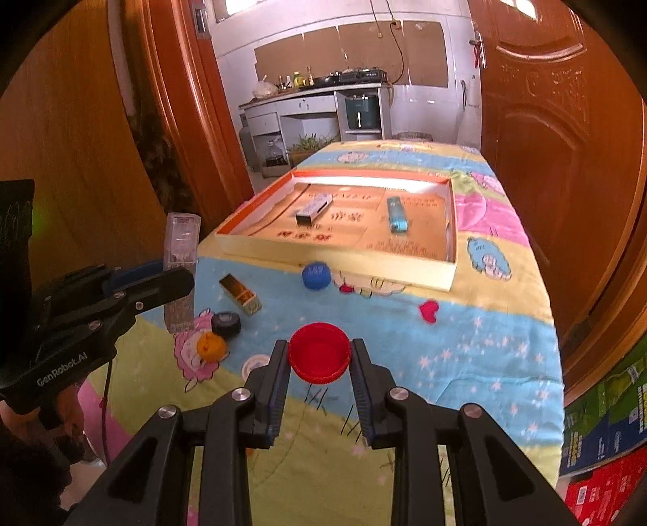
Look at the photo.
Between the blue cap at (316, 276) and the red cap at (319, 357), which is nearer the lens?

Should be the red cap.

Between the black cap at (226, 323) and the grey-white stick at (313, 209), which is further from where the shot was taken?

The grey-white stick is the farther one.

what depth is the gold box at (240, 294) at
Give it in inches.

Looks like 9.7 in.

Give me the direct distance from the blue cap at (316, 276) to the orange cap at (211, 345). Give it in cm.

Close to 12.5 cm.

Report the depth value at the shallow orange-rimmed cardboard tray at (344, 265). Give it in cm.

The depth is 26.1 cm.

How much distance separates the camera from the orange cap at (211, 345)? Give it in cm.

Depth: 21.2 cm.

